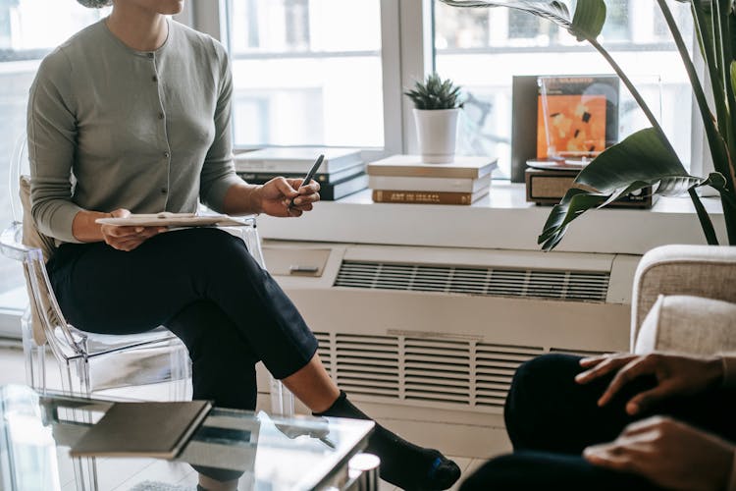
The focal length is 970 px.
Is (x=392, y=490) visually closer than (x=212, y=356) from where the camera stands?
No

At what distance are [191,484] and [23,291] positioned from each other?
6.42ft

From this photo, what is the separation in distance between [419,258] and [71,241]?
2.87 feet

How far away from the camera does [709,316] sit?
1.50 metres

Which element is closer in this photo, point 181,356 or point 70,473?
point 70,473

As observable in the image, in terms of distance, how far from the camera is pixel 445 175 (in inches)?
97.6

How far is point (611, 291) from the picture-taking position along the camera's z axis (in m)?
2.25

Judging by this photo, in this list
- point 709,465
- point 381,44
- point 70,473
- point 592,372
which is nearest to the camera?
point 709,465

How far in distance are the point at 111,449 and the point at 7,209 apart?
209 cm

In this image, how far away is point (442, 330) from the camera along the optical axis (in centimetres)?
239

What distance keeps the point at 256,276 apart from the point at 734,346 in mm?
866

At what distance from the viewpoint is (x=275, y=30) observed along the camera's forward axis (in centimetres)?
299

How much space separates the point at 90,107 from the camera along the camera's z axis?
6.57 feet

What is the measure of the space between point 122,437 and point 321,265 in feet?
3.78

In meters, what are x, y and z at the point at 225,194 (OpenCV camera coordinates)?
(-0.33, -0.12, 2.21)

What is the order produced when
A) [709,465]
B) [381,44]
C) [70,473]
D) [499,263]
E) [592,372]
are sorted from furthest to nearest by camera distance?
[381,44], [499,263], [70,473], [592,372], [709,465]

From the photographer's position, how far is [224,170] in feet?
7.43

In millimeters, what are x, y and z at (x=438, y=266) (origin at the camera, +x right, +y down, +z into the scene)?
(177, 53, 2441)

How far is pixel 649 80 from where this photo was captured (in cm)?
245

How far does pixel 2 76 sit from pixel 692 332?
2.42 m

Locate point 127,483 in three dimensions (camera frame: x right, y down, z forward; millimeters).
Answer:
(-477, 472, 1921)

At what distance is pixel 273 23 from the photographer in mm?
2988
